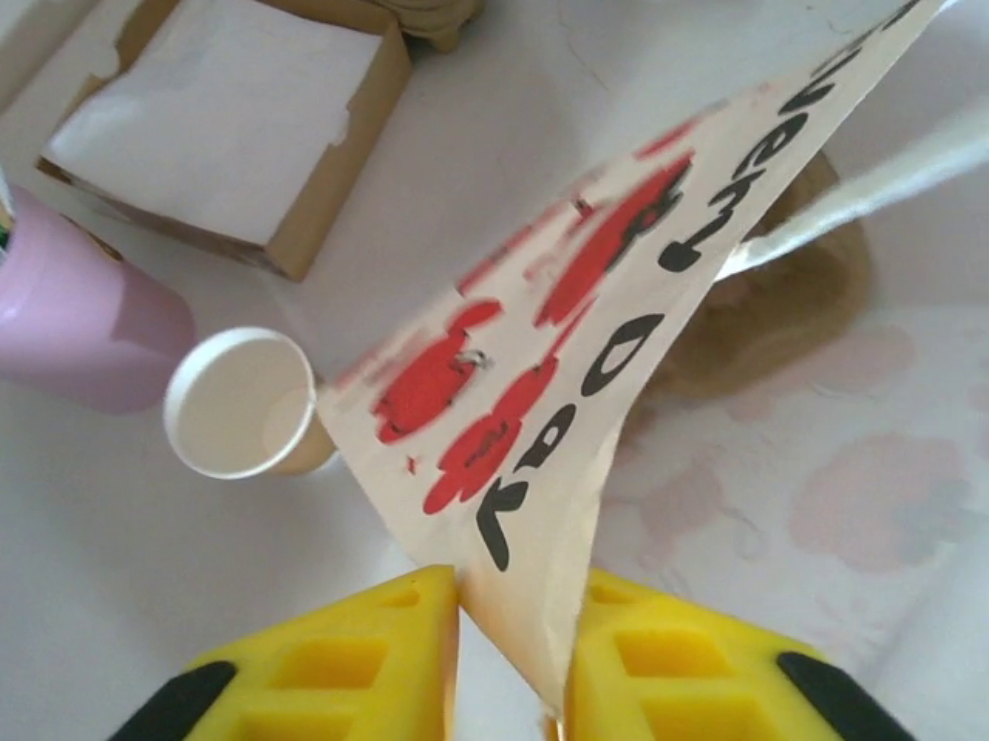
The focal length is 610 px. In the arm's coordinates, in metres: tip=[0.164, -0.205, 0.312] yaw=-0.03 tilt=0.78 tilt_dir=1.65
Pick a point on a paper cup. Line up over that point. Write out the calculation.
Paper cup: at (243, 405)
Where the gripper would land: (505, 595)
Gap right in the image ≈ -0.201 m
Gap up in the image ≈ 0.111 m
Image right, in the arm's axes = (cos(yaw), sin(yaw)) = (cos(-0.03), sin(-0.03)) = (1.000, -0.030)
Image up, in the arm's axes = (-sin(yaw), cos(yaw)) = (0.030, 1.000)
Move = gap right × image right + gap up × image up = -0.201 × (1.000, -0.030) + 0.111 × (0.030, 1.000) = (-0.198, 0.117) m
Goal = tip + move = (0.164, -0.205) + (-0.198, 0.117) = (-0.034, -0.088) m
Distance to move = √((-0.198)² + 0.117²) = 0.230 m
Lined up before moving (within 0.02 m)? 0.230 ≥ 0.02, so no
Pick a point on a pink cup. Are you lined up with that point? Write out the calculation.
Pink cup: at (79, 315)
Where the gripper would land: (505, 595)
Gap right in the image ≈ -0.273 m
Gap up in the image ≈ 0.149 m
Image right, in the arm's axes = (cos(yaw), sin(yaw)) = (cos(-0.03), sin(-0.03)) = (1.000, -0.030)
Image up, in the arm's axes = (-sin(yaw), cos(yaw)) = (0.030, 1.000)
Move = gap right × image right + gap up × image up = -0.273 × (1.000, -0.030) + 0.149 × (0.030, 1.000) = (-0.269, 0.157) m
Goal = tip + move = (0.164, -0.205) + (-0.269, 0.157) = (-0.105, -0.048) m
Distance to move = √((-0.269)² + 0.157²) = 0.311 m
Lined up (within 0.02 m)? 0.311 ≥ 0.02, so no
